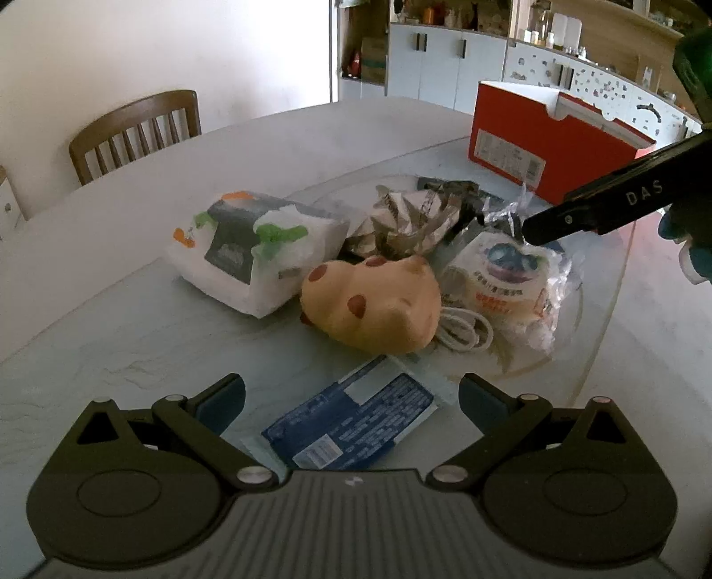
Q: Find a flat blue printed packet. Give the pixel, then the depth in meters. Answer in JSON.
A: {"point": [352, 423], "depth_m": 0.144}
